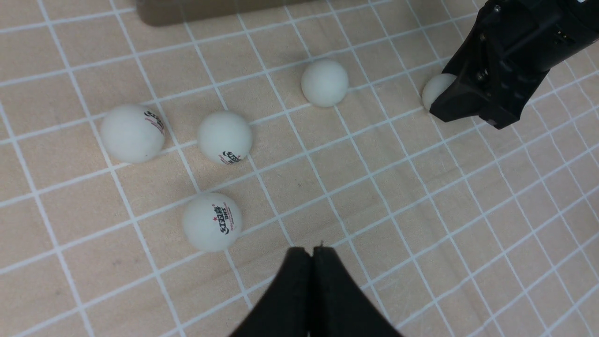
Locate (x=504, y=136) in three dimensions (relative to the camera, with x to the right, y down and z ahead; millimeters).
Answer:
(219, -41, 457)

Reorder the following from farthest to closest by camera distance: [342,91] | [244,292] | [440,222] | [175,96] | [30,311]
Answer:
1. [440,222]
2. [342,91]
3. [175,96]
4. [244,292]
5. [30,311]

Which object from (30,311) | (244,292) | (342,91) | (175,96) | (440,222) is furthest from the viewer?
(440,222)

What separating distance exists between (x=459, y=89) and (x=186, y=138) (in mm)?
230

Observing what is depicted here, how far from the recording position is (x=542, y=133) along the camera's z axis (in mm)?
483

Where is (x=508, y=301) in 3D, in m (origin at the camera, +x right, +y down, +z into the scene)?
(0.193, 0.118, 0.394)

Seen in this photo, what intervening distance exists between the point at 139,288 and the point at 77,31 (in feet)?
0.645

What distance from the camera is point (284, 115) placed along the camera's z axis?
36.3cm

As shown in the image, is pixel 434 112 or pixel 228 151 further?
pixel 434 112

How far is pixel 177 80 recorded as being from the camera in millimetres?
336

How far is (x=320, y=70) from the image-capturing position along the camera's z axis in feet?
1.146

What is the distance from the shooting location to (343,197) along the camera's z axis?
36.0 cm

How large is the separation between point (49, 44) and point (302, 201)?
0.724 feet

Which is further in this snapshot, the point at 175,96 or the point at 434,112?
the point at 434,112

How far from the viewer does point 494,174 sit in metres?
0.435

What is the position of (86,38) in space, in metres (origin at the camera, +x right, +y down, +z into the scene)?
(-0.161, -0.102, 0.320)

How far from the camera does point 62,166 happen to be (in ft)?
0.945

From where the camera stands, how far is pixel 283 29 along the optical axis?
389mm

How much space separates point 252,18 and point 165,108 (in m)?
0.121

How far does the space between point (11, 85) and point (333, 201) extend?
0.820ft

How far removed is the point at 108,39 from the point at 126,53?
16mm

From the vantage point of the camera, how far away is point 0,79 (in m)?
0.290

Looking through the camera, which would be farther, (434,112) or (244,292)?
(434,112)
